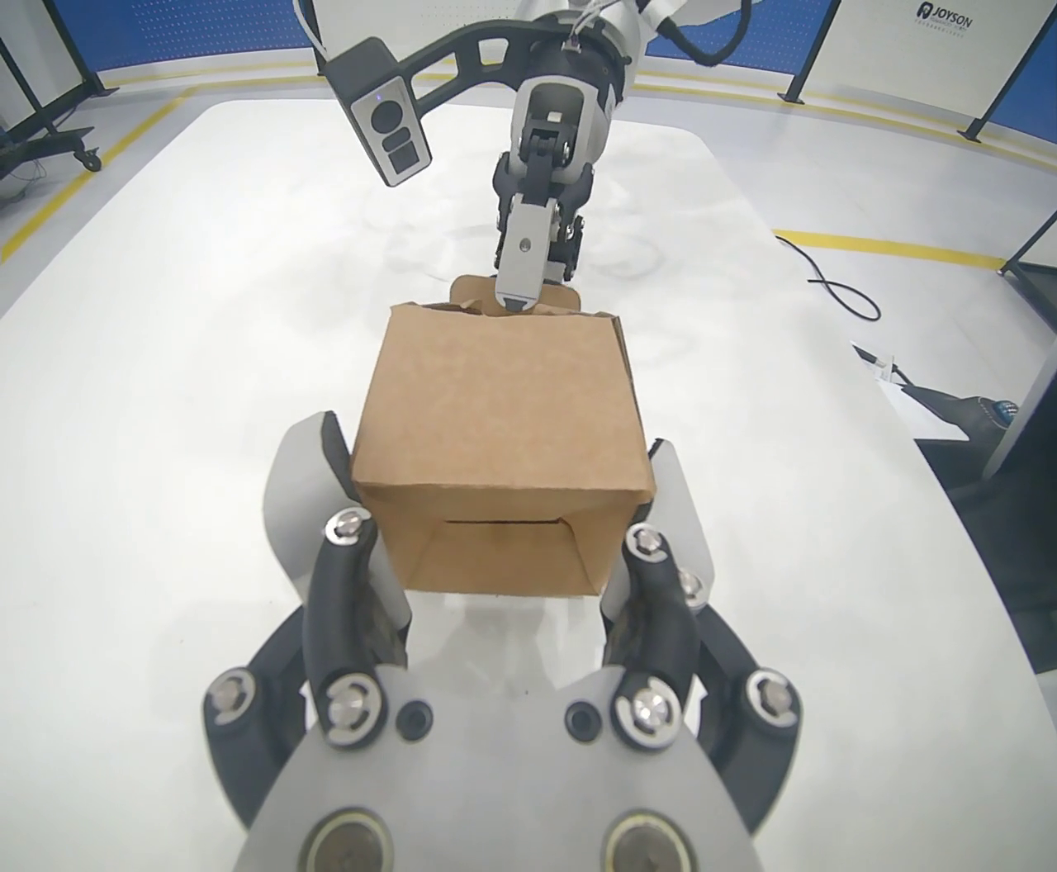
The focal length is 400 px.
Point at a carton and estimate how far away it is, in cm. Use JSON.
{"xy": [497, 405], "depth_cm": 11.6}
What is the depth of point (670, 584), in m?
0.081
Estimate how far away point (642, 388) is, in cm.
23.5
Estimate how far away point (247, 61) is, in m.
2.201
